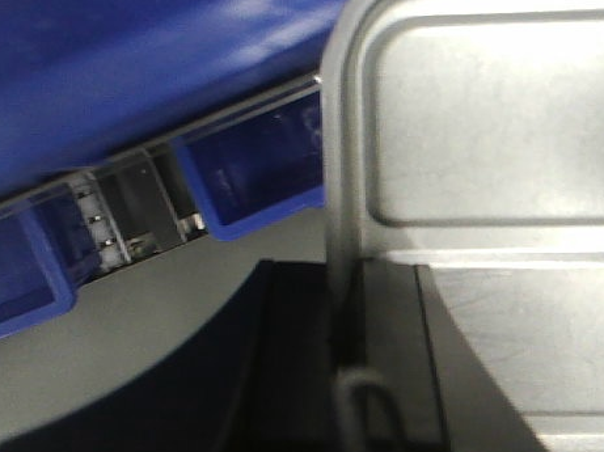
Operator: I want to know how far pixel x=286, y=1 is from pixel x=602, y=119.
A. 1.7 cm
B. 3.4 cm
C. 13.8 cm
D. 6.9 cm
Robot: D
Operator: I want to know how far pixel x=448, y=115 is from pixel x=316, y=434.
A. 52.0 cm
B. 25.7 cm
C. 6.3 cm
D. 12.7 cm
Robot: C
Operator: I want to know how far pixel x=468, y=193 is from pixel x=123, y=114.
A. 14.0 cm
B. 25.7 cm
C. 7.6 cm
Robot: C
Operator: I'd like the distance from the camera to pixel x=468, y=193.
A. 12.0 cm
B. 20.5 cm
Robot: A
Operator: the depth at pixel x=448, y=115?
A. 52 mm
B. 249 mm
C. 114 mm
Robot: C
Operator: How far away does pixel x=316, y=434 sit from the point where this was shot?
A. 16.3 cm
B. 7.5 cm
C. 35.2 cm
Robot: B
